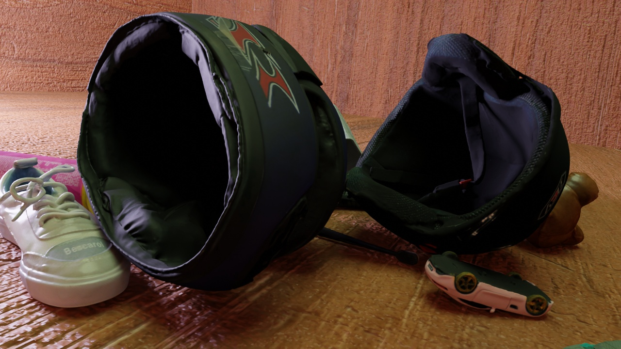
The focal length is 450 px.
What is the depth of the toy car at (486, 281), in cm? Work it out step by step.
Opposite edges: (424, 266), (549, 310)
Real span ≈ 12.7 cm
Span in the image = sqrt((549 - 424)^2 + (310 - 266)^2) = 133 px
Depth = focal length * real span / span in the image = 450 * 12.7 / 133 = 43.0 cm
